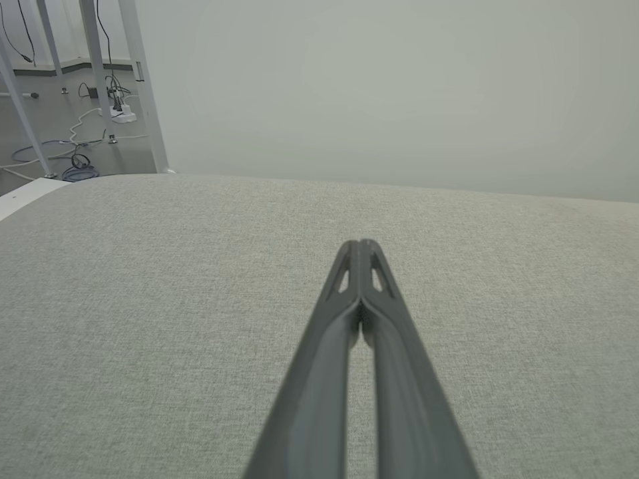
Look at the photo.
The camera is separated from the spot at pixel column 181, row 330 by 0.243 m.
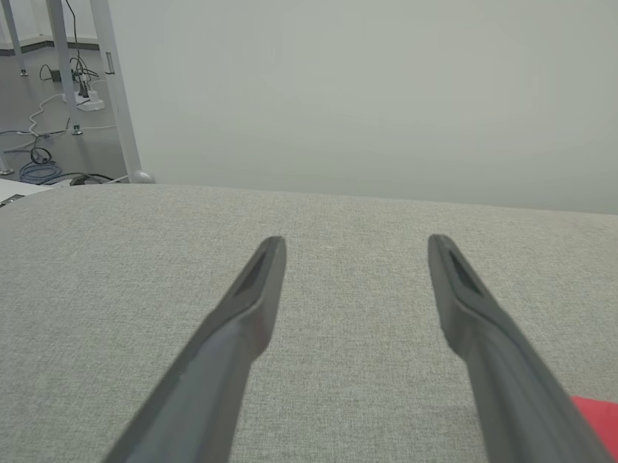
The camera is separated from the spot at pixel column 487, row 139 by 0.628 m.
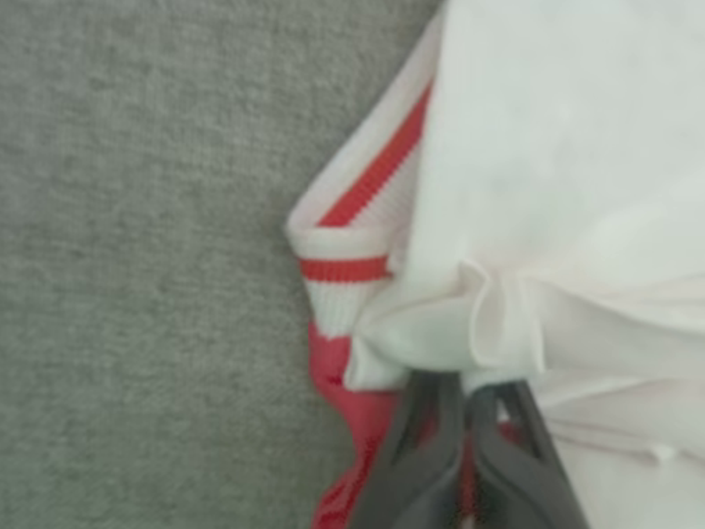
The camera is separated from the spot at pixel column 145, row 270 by 0.109 m.
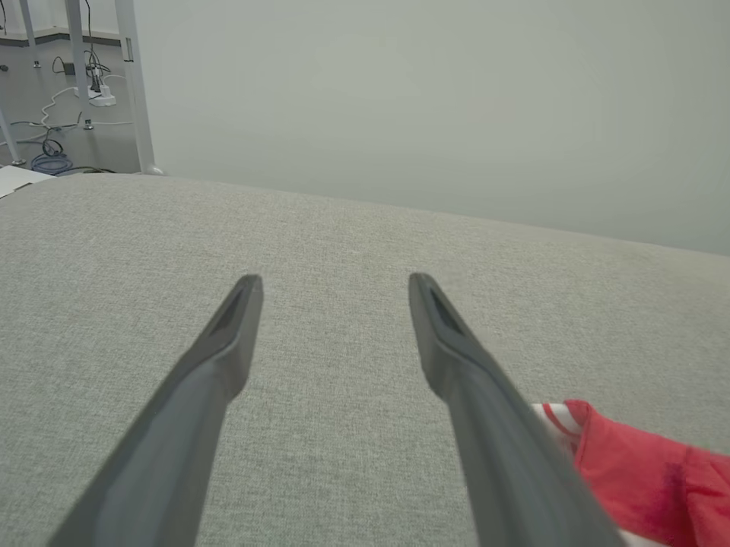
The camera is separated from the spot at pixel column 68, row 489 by 0.157 m.
